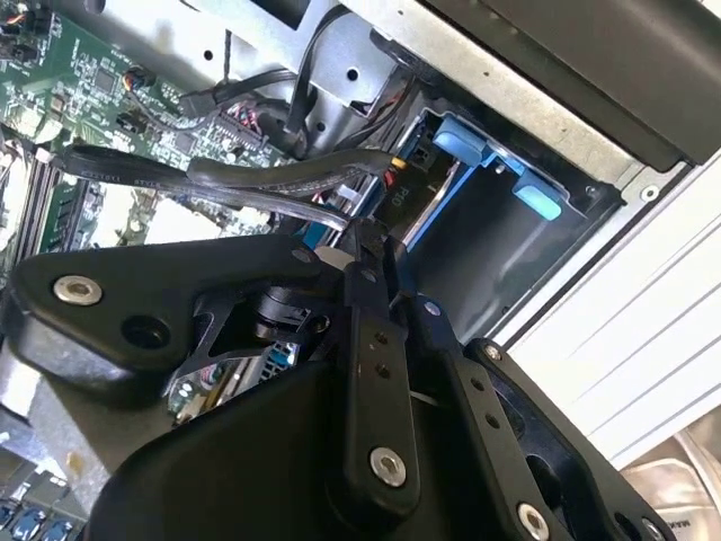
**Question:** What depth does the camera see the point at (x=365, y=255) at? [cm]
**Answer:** 13.2 centimetres, roughly.

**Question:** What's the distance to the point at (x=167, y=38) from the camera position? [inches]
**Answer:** The point at (x=167, y=38) sits about 10.8 inches away.

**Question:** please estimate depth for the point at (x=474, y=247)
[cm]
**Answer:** The camera is 22.8 centimetres from the point at (x=474, y=247).

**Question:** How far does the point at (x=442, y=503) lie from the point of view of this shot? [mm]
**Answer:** Around 70 millimetres.

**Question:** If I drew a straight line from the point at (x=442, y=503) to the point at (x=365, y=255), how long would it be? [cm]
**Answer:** Straight line: 7.5 centimetres.

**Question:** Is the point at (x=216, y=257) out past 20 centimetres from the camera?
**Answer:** No.

